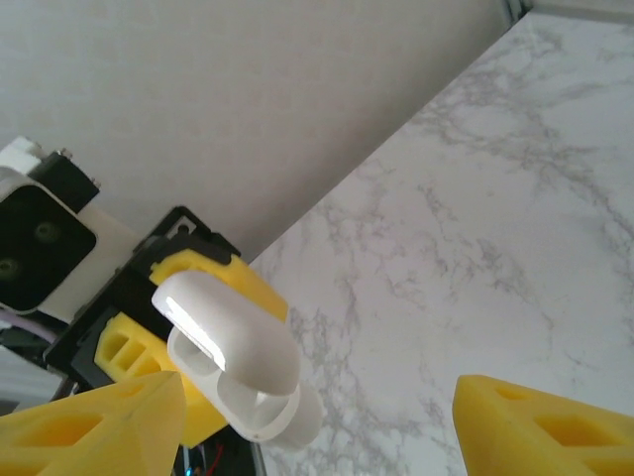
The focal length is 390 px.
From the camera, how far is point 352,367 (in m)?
0.47

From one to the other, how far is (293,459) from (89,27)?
0.59m

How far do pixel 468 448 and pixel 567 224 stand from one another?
0.40 meters

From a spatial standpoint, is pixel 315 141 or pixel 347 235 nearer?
pixel 347 235

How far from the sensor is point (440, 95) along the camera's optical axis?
656 millimetres

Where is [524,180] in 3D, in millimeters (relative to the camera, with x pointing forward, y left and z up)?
(468, -250, 72)

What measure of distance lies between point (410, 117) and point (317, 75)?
0.685 ft

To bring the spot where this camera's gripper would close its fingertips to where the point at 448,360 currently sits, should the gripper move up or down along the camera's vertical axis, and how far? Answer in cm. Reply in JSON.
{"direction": "down", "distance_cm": 8.9}

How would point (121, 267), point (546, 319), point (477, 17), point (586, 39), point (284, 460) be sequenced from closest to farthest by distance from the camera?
1. point (121, 267)
2. point (546, 319)
3. point (284, 460)
4. point (586, 39)
5. point (477, 17)

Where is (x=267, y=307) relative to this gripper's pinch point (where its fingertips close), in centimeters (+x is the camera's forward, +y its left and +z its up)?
(6.0, 2.0, 0.9)

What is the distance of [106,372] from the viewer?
0.14 meters

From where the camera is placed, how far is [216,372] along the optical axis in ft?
0.37

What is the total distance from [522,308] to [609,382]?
9.3cm

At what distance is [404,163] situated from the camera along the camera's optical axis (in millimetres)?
618

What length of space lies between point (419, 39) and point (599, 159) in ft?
1.24

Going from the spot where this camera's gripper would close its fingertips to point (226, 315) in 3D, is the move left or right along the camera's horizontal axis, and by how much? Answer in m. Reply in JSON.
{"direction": "left", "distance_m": 0.024}

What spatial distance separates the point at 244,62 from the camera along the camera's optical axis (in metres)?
0.59

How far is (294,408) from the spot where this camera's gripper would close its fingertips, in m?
0.02

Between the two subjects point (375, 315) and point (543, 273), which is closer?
point (543, 273)

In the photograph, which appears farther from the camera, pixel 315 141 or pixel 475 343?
pixel 315 141

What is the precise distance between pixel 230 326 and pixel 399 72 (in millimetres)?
690

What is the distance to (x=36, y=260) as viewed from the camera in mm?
146

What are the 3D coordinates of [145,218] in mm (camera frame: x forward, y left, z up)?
(666, 294, 38)

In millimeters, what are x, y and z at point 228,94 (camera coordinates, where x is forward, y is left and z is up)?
(603, 138, 227)

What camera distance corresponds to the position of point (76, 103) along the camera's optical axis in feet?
1.76

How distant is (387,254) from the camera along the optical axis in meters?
0.54

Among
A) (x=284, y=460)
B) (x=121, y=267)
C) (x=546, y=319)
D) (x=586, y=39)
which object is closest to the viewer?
(x=121, y=267)
